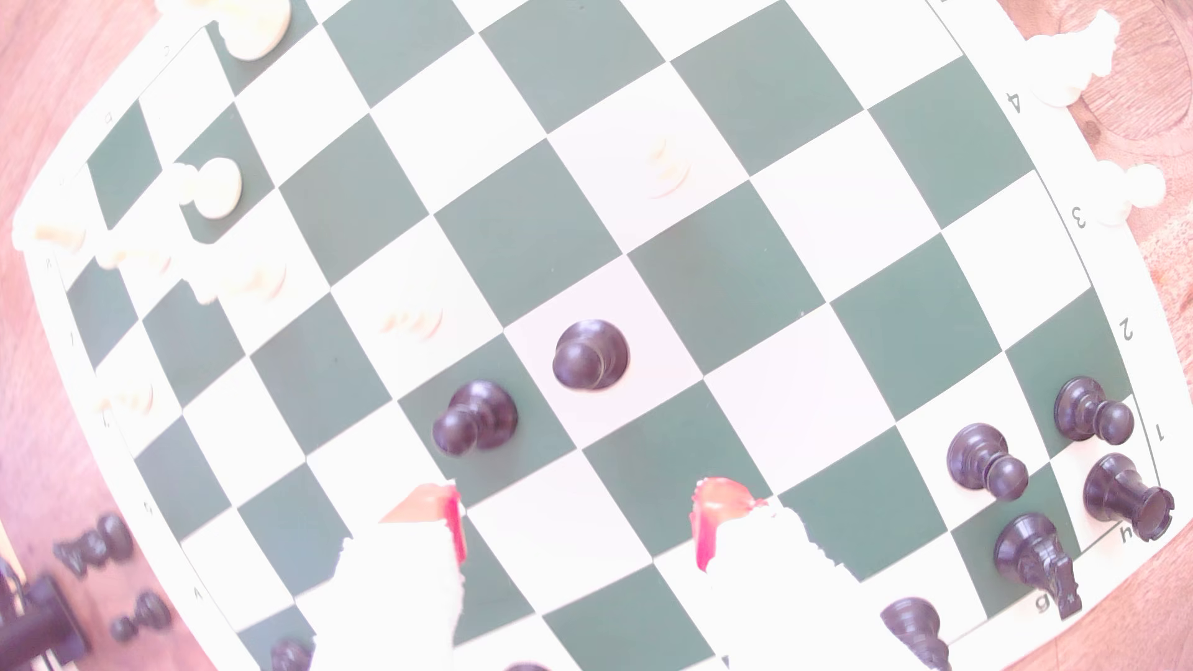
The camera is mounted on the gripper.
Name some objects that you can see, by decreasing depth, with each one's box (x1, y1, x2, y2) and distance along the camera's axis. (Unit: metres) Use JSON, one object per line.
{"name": "black chess pawn", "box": [110, 591, 172, 643], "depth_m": 0.219}
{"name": "black chess pawn", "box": [53, 514, 134, 578], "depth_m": 0.215}
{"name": "white chess pawn", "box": [91, 379, 153, 416], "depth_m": 0.207}
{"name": "white chess pawn", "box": [170, 157, 243, 220], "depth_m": 0.195}
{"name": "green white chessboard", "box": [25, 0, 1193, 671], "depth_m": 0.194}
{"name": "white chess pawn", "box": [378, 308, 443, 340], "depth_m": 0.193}
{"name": "black chess pawn", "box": [432, 380, 518, 457], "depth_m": 0.190}
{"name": "white chess pawn", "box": [11, 206, 86, 252], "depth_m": 0.190}
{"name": "black chess pawn", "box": [947, 423, 1028, 501], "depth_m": 0.178}
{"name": "black chess pawn", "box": [994, 513, 1082, 620], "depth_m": 0.175}
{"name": "black chess pawn", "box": [1054, 377, 1134, 445], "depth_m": 0.175}
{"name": "black chess pawn", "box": [553, 320, 629, 391], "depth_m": 0.174}
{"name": "black chess pawn", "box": [1083, 453, 1174, 541], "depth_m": 0.173}
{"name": "white chess pawn", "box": [647, 137, 692, 199], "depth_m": 0.170}
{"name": "white chess pawn", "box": [1089, 160, 1166, 226], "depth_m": 0.167}
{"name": "white chess knight", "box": [1024, 10, 1120, 107], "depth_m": 0.164}

